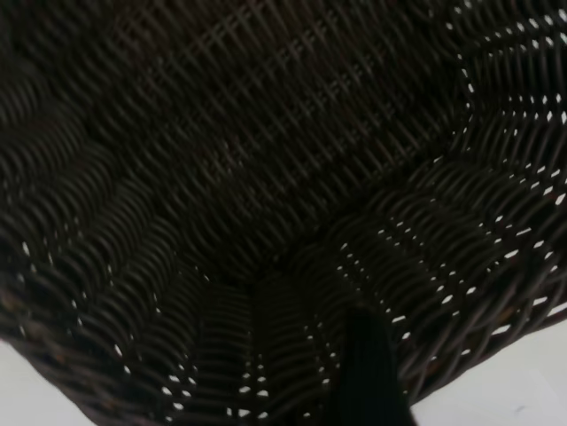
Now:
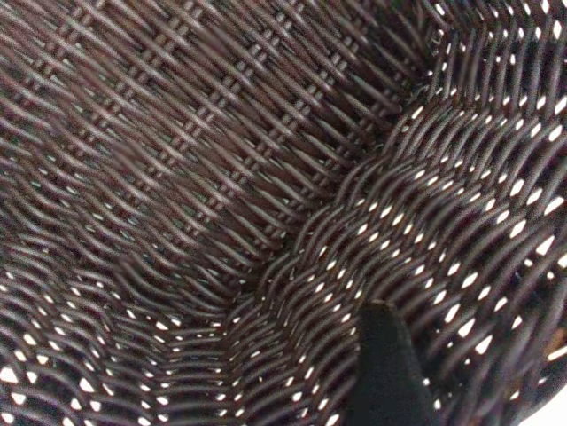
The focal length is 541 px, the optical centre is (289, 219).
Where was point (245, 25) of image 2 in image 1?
[317, 74]
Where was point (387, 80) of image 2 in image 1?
[414, 139]
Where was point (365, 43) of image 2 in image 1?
[404, 108]
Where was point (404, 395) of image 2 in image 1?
on the gripper
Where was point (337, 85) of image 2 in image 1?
[375, 135]
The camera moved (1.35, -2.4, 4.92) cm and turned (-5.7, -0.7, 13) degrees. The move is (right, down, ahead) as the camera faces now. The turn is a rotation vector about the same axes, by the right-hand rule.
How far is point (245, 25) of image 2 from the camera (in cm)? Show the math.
Same point in image 1: (317, 74)
Lens distortion: small
Without the rotation = (317, 74) rotated by (5.7, 0.7, -13) degrees = (284, 11)
Shift in x = 284 - 245 = 39 px
Pixels from centre = 284 - 289 = -5 px
Depth = (focal length * move right - pixels from centre * move ahead) / shift = (541 * 1.35 - (-5) * 4.92) / 39 = (730.35 - (-24.6)) / 39 = 754.95 / 39 = 19.4 cm
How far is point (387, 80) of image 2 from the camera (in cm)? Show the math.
Same point in image 1: (414, 139)
Lens distortion: small
Without the rotation = (414, 139) rotated by (5.7, 0.7, -13) degrees = (396, 55)
Shift in y = 55 - 80 = -25 px
Pixels from centre = 55 - 219 = -164 px
Depth = (focal length * move down - pixels from centre * move ahead) / shift = (541 * (-2.4) - (-164) * 4.92) / (-25) = (-1298.4 - (-806.88)) / (-25) = -491.52 / (-25) = 19.7 cm
